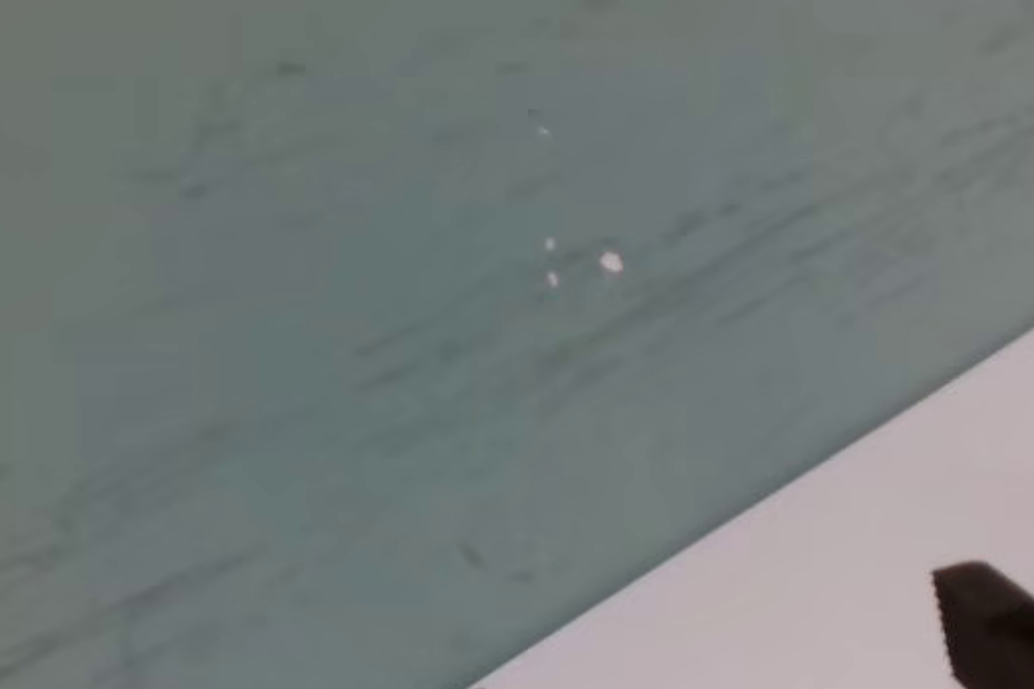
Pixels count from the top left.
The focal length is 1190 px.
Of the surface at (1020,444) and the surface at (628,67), the surface at (628,67) is higher.
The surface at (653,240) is 12 cm above the tabletop.
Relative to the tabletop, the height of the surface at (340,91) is 23 cm.
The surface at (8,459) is 16 cm above the tabletop.
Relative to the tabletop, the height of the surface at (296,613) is 6 cm.
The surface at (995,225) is 5 cm above the tabletop.
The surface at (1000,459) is 0 cm above the tabletop.
